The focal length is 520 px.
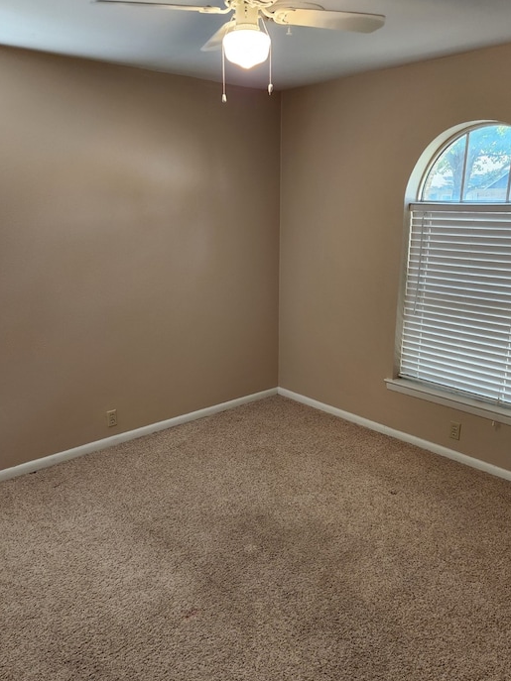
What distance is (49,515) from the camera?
2.85m

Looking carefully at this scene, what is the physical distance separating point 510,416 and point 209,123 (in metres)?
2.79

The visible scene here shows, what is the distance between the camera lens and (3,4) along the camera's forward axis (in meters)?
2.18

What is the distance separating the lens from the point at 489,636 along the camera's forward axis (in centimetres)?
202

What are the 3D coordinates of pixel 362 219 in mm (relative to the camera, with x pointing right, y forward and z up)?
(750, 3688, 844)

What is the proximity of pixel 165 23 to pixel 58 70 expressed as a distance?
0.97 metres

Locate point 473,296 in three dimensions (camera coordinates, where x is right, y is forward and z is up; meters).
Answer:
(1.35, 3.24, 0.27)

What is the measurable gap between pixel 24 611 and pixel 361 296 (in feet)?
9.16

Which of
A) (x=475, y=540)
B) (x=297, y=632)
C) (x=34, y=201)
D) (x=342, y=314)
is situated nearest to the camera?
(x=297, y=632)

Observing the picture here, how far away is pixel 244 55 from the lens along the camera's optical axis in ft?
6.00

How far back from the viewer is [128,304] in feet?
11.7

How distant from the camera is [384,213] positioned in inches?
140

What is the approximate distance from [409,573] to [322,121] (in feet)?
9.93

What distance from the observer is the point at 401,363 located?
3714mm

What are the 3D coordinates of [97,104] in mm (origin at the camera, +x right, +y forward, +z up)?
(-954, 3223, 1425)

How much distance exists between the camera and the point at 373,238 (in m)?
3.64

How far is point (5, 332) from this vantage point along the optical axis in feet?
10.1

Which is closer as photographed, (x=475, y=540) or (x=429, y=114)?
(x=475, y=540)

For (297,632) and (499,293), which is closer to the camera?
(297,632)

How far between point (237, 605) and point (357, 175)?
281 cm

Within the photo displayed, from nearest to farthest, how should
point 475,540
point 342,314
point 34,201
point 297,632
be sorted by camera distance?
point 297,632 → point 475,540 → point 34,201 → point 342,314

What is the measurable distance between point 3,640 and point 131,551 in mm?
665

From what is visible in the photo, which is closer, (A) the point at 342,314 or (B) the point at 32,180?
(B) the point at 32,180
